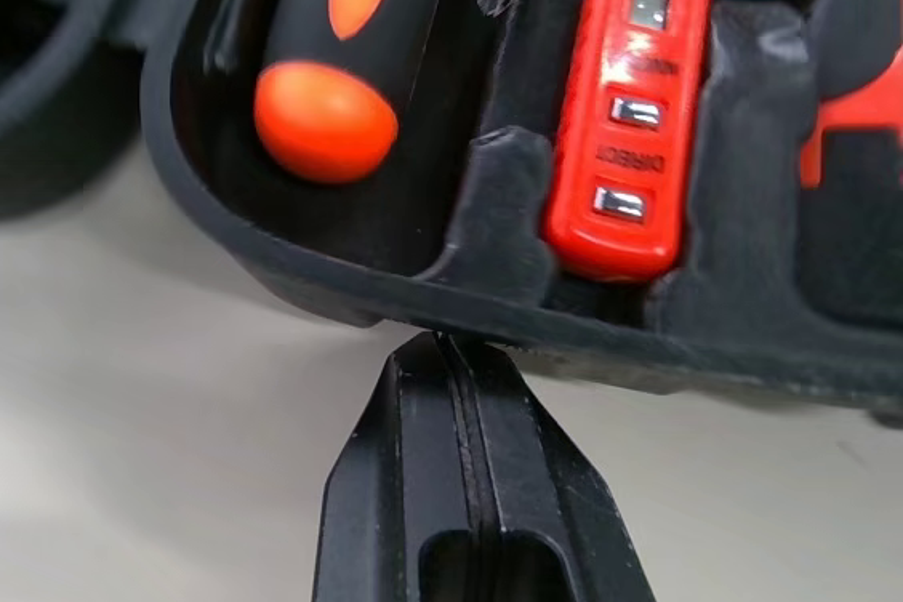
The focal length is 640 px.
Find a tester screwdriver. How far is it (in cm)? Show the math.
Pixel: (356, 7)
Edge pixels: (272, 26), (418, 68)
Span in the image = √((418 − 272)² + (68 − 26)²) = 152 px
Actual span ≈ 2.4 cm
Distance = focal length × actual span / span in the image = 640 × 2.4 / 152 = 10.1 cm
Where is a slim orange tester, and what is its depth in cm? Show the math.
Pixel: (612, 226)
Edge pixels: (567, 95), (696, 112)
Span in the image = √((696 − 567)² + (112 − 95)²) = 130 px
Actual span ≈ 2.0 cm
Distance = focal length × actual span / span in the image = 640 × 2.0 / 130 = 9.8 cm
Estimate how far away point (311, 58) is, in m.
0.095
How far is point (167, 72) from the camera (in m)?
0.087
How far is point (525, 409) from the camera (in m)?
0.074
